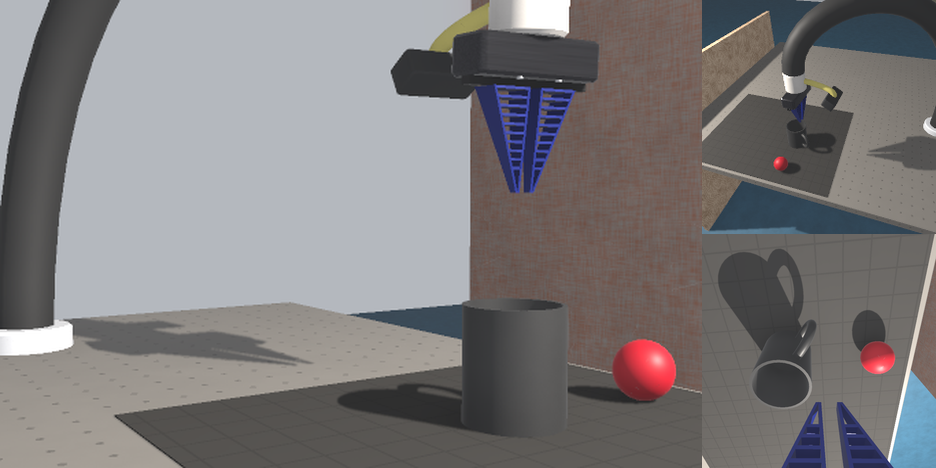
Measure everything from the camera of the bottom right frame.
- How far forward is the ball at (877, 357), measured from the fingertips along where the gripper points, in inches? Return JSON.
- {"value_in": 4.2}
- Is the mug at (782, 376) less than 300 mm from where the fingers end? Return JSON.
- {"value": true}
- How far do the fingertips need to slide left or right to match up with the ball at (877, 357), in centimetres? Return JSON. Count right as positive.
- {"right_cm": 6.9}
